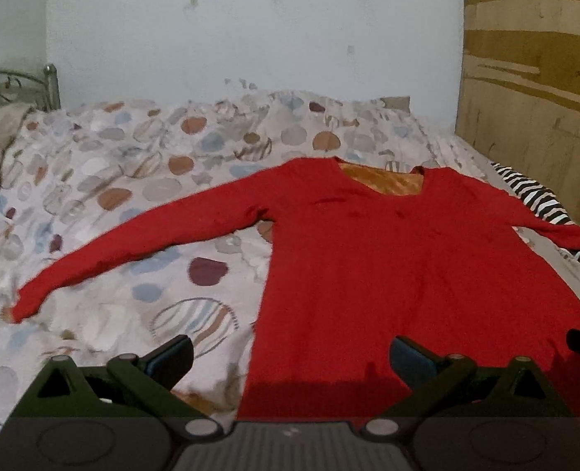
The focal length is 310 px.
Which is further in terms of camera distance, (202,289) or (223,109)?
(223,109)

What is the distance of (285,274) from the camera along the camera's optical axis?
0.31 metres

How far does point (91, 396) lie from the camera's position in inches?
2.35

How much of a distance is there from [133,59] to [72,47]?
0.46 meters

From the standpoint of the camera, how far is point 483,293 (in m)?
0.27

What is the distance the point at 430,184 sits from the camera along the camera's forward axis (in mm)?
508

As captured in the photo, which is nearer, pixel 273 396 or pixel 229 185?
pixel 273 396

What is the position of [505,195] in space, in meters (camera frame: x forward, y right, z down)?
(0.492, 0.421, -0.088)

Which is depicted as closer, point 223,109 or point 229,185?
point 229,185

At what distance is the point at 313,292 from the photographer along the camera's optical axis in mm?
288

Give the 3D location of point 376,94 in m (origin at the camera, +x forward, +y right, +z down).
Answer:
(1.407, 0.430, -0.722)

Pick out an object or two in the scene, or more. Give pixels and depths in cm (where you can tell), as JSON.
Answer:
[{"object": "spotted quilt", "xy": [122, 183], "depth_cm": 49.9}, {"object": "metal headboard", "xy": [6, 79]}]

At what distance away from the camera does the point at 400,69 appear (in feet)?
4.35

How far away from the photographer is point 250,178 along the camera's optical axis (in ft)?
1.59

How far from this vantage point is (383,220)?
0.39 m

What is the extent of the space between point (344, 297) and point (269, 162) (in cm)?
37.0

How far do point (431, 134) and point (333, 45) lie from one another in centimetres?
89.6

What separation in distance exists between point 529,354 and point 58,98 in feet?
7.17
